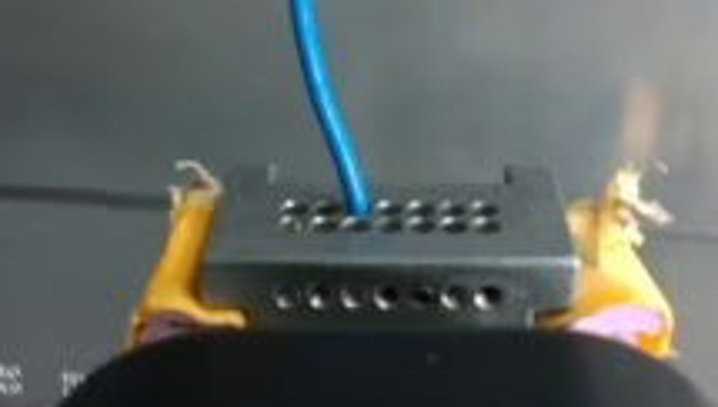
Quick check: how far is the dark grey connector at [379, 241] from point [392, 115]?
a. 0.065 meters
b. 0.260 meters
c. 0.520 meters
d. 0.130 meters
d.
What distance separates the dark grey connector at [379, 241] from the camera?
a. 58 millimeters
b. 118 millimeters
b.
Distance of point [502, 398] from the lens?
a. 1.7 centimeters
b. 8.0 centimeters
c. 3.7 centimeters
b.
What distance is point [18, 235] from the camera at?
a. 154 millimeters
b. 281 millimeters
b.
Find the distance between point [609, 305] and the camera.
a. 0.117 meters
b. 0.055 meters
a.
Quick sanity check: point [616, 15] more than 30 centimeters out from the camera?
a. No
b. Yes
a.
